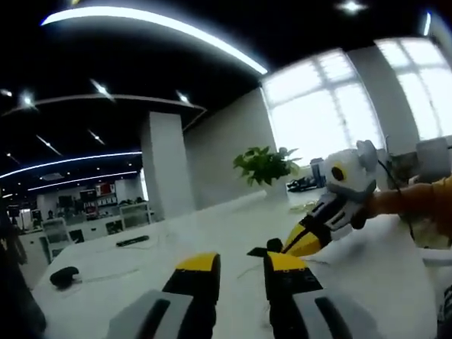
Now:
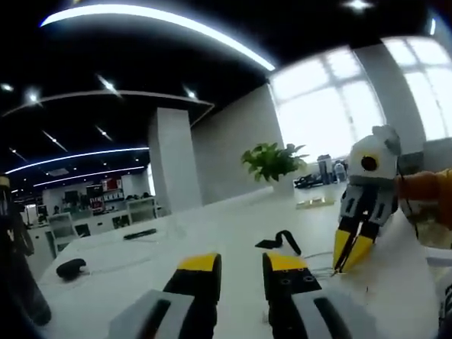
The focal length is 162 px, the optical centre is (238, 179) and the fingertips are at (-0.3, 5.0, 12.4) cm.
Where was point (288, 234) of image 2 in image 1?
[278, 242]
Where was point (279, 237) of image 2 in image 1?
[271, 244]
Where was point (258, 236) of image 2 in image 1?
[250, 242]
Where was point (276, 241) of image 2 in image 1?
[266, 249]
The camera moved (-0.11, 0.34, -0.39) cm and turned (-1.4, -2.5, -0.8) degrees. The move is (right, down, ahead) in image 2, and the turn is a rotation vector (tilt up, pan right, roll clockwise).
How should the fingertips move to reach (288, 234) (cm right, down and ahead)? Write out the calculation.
Match in image 1: (278, 242)
Lens distortion: small
With the camera's turn undone = (278, 242) rotated by (1.4, 2.5, 0.8) degrees = (284, 239)
Disparity in y = 239 - 234 = 5 px, too small to triangulate
Estimated depth ≈ 27.3 cm
Right of the camera ≈ 9.0 cm
Down from the camera ≈ 10.0 cm
From the fingertips = (right, down, depth) - fingertips = (9.0, 10.0, 27.3) - (-0.3, 5.0, 12.4) = (9.3, 5.0, 14.9) cm
If I closed now, would that point be between the fingertips? no
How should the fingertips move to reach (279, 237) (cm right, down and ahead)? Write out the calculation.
Match in image 1: (271, 244)
Lens distortion: small
With the camera's turn undone = (271, 244) rotated by (1.4, 2.5, 0.8) degrees = (277, 241)
Disparity in y = 241 - 237 = 4 px, too small to triangulate
Estimated depth ≈ 29.3 cm
Right of the camera ≈ 7.8 cm
Down from the camera ≈ 11.2 cm
From the fingertips = (right, down, depth) - fingertips = (7.8, 11.2, 29.3) - (-0.3, 5.0, 12.4) = (8.1, 6.2, 16.9) cm
If I closed now, would that point be between the fingertips? no
